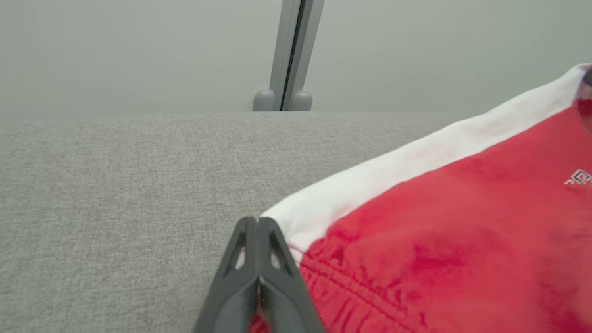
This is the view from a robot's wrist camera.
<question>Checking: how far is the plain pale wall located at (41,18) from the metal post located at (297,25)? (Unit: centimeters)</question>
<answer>37.4 centimeters</answer>
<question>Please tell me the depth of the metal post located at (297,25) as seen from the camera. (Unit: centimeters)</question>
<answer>56.6 centimeters</answer>
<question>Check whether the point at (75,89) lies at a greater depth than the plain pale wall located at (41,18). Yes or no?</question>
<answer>yes</answer>
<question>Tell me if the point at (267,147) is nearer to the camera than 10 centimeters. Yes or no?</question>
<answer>no</answer>
